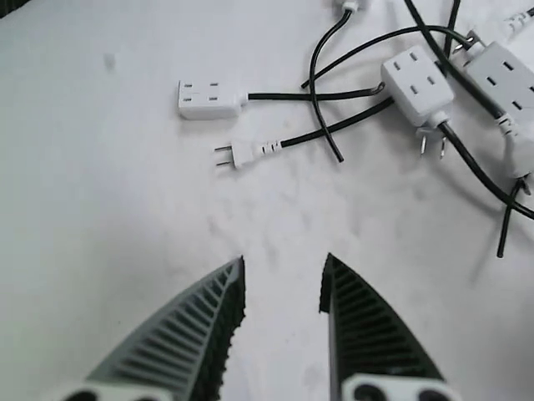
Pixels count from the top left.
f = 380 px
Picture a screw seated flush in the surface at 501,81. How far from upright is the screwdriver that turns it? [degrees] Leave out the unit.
12

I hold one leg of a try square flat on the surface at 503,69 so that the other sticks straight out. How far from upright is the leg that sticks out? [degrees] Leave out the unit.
8

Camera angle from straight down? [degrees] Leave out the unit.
19

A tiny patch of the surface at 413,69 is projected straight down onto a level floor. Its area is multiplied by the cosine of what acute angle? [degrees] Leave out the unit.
9

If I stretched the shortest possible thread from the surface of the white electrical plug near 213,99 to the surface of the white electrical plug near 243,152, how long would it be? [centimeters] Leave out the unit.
2

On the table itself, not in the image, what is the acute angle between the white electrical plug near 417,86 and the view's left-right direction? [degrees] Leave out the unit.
65

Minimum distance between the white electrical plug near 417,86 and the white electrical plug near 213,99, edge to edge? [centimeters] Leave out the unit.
10

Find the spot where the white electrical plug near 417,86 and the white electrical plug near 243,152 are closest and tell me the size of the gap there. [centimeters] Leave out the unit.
8

